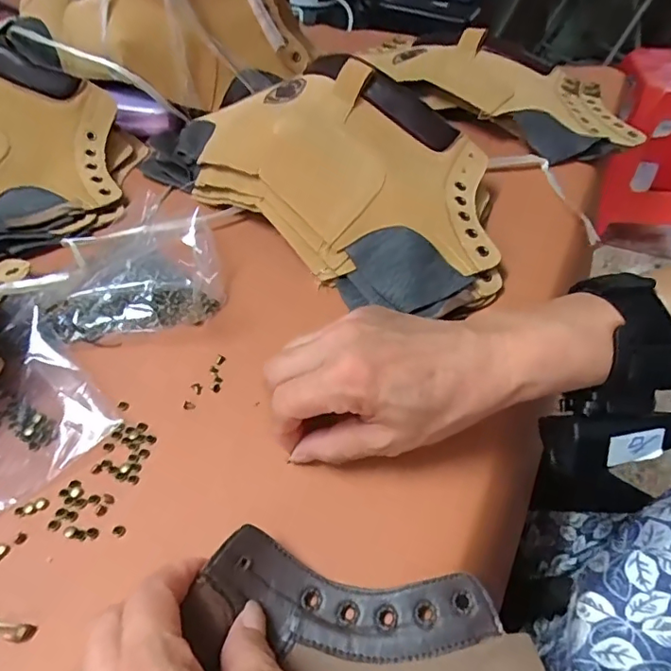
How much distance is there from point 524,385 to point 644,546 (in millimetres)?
84

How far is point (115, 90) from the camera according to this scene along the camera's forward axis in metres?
0.481

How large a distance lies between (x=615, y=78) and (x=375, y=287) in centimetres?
42.3

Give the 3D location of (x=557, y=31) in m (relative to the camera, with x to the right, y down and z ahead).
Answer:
(0.598, -0.819, 1.442)

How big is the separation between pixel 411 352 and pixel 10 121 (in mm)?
380

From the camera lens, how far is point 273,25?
1.527 ft

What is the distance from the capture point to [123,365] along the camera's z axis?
334 mm

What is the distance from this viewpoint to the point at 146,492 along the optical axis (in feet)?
0.909

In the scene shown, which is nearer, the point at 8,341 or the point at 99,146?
the point at 8,341

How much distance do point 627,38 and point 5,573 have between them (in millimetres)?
1895

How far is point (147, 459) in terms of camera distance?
0.949 feet

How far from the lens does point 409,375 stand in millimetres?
243

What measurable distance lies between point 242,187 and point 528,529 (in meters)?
0.344

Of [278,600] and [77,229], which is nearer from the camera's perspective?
[278,600]

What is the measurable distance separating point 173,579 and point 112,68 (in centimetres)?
42.7

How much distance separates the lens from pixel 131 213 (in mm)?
444

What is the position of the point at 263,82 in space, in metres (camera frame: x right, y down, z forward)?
(-0.065, -0.229, 0.484)

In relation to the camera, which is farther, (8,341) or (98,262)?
(98,262)

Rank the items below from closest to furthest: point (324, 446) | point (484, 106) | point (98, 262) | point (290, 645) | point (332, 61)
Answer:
point (290, 645)
point (324, 446)
point (98, 262)
point (332, 61)
point (484, 106)

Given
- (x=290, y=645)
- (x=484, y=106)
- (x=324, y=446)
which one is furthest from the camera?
(x=484, y=106)

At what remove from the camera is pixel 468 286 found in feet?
1.175

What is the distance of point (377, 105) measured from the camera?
0.404 metres

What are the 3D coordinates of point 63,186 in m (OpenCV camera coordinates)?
(-0.219, -0.120, 0.430)
